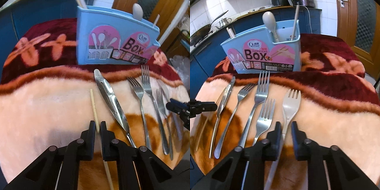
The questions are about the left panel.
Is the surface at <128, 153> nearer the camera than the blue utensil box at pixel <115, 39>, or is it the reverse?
surface at <128, 153>
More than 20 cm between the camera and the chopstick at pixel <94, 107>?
No
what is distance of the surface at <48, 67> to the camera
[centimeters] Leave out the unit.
15.5
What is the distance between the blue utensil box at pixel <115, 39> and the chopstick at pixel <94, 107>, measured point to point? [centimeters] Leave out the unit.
11.4
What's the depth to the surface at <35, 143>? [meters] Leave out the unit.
0.096
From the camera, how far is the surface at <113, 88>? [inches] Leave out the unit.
6.0
